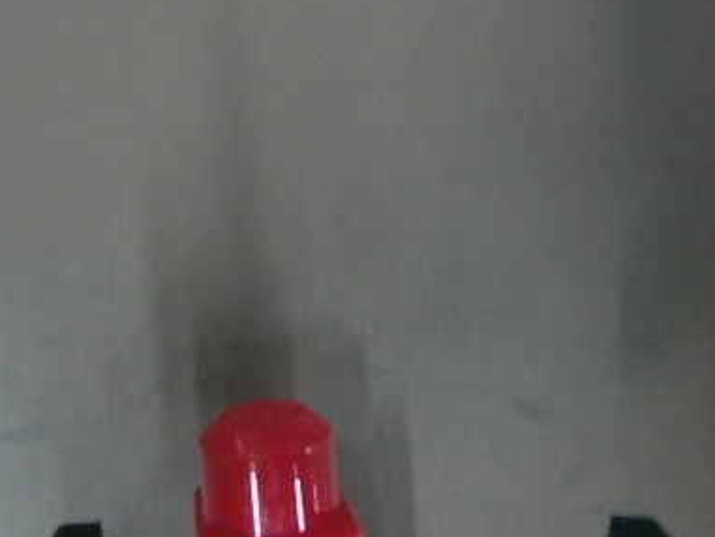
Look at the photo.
Q: depth of the point at (124, 254)
Give it in millimetres.
A: 179 mm
Q: Where along the depth axis is the point at (209, 492), counting from the camera? Give it in millimetres.
A: 170 mm
Q: the depth at the point at (695, 288)? Give it in millimetres.
A: 207 mm
